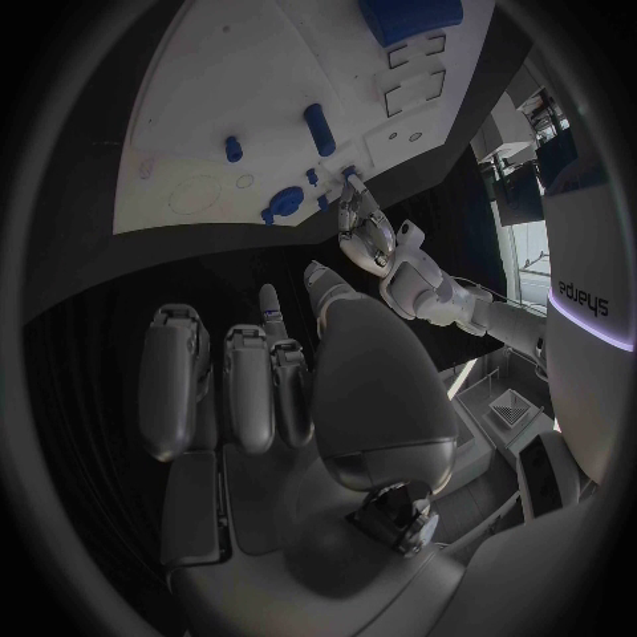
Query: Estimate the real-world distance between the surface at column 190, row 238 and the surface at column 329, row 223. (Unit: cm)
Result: roughly 44.7cm
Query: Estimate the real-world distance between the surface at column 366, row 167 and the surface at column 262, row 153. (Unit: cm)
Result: roughly 21.7cm
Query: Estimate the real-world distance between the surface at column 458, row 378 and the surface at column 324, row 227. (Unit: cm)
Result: roughly 181.6cm
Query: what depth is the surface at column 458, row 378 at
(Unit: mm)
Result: roughly 1427mm
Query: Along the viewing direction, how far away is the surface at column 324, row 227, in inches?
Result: roughly 23.3in
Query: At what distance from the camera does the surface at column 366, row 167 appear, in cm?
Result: roughly 27.2cm
